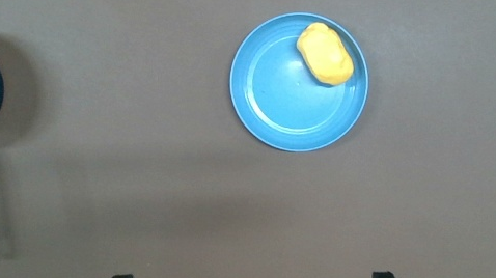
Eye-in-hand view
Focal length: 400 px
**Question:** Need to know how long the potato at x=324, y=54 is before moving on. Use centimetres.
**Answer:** 9.3

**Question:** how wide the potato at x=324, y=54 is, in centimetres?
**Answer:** 5.5

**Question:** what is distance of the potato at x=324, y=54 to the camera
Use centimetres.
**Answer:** 54.8

